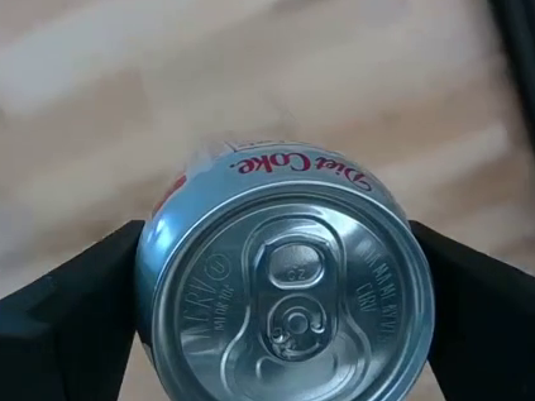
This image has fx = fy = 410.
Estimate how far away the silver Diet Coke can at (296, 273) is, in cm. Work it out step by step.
Real span ≈ 6.0 cm
Endpoints: (135, 273), (429, 273)
Apparent span = 429 - 135 = 294 px
Distance from the camera = focal length · real span / apparent span = 410 · 6.0 / 294 = 8.4 cm
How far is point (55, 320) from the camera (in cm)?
6.1
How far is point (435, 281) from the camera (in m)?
0.086
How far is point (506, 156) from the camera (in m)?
0.293
